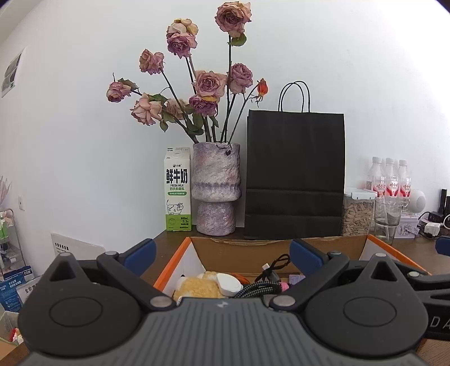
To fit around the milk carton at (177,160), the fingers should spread 7.2 centimetres.
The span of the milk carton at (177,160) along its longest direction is 23.6 centimetres.
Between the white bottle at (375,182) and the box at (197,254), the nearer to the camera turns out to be the box.
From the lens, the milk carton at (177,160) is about 56.5 centimetres away.
